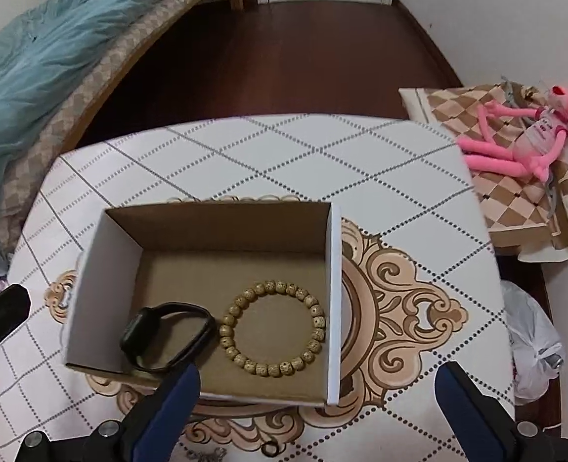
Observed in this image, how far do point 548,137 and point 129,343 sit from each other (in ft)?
2.538

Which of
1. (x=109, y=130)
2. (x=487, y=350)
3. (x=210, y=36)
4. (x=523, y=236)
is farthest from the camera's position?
(x=210, y=36)

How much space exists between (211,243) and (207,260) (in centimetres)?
1.7

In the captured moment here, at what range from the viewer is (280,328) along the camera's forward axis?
0.720ft

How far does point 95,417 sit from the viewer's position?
193 mm

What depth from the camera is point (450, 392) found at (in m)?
0.082

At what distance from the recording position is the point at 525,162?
0.515 m

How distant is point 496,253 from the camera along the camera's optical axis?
508 mm

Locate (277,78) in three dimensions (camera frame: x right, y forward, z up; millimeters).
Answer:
(-41, 1161, 636)

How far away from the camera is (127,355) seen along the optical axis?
199mm

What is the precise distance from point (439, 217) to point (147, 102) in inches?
52.39

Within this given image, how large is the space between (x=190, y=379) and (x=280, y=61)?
1.414 metres

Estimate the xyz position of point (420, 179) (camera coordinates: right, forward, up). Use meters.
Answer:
(0.134, 0.281, 0.055)

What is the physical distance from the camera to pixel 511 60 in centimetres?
62.6

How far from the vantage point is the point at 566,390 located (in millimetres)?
390

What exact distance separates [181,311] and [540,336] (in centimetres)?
63.0

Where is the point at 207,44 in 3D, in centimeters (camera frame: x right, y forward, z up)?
(-44.8, 144.0, 105.4)

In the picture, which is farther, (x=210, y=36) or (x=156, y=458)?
(x=210, y=36)

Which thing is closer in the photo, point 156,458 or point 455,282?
point 156,458

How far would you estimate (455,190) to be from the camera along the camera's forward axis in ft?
0.892

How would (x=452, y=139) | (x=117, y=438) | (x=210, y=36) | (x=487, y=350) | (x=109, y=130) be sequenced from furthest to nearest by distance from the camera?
(x=210, y=36), (x=109, y=130), (x=452, y=139), (x=487, y=350), (x=117, y=438)

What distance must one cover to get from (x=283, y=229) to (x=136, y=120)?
119.8 centimetres

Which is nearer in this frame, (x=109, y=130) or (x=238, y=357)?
(x=238, y=357)
